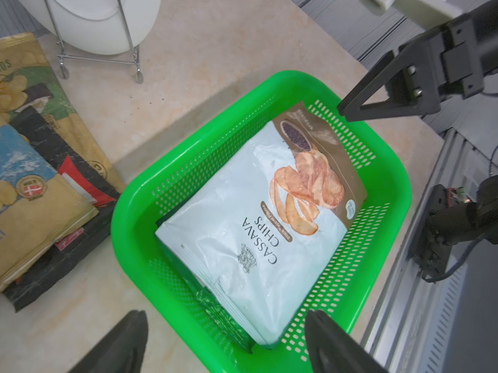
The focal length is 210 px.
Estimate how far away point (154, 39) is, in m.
0.399
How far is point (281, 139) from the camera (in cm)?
28.1
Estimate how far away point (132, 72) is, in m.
0.365
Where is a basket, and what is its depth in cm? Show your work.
Pixel: (180, 172)
Opposite edges: (193, 135), (354, 322)
Size in the image = √((354 - 193)² + (322 - 135)²) = 247 px
True size ≈ 26.2 cm
Distance from the camera = focal length × true size / size in the image = 210 × 26.2 / 247 = 22.3 cm
